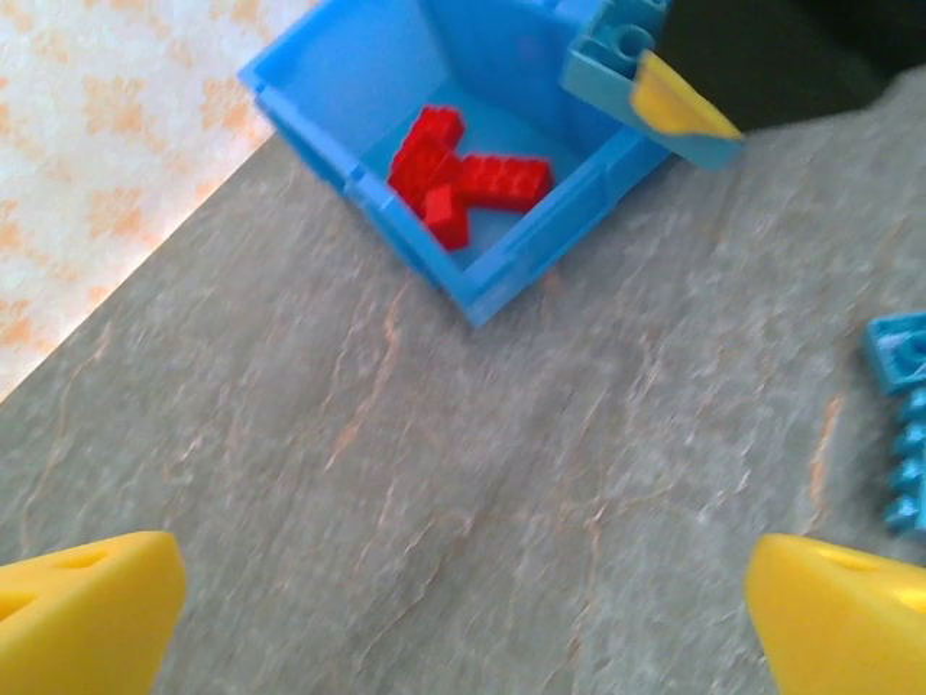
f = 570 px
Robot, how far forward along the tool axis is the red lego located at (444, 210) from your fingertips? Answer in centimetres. About 30.7 cm along the axis.
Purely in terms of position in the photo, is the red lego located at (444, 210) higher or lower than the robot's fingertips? The red lego located at (444, 210) is higher in the photo.
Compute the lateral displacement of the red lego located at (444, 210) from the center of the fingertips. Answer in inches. 0.5 in to the left or so.
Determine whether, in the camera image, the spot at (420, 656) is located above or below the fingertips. In the camera image, the spot at (420, 656) is below the fingertips.
